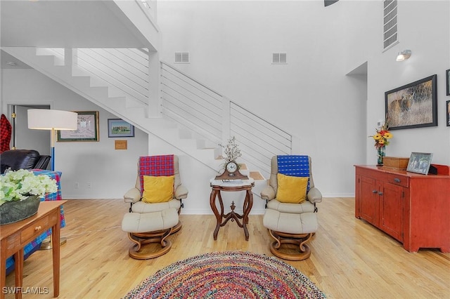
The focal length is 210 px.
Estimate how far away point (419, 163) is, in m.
2.46
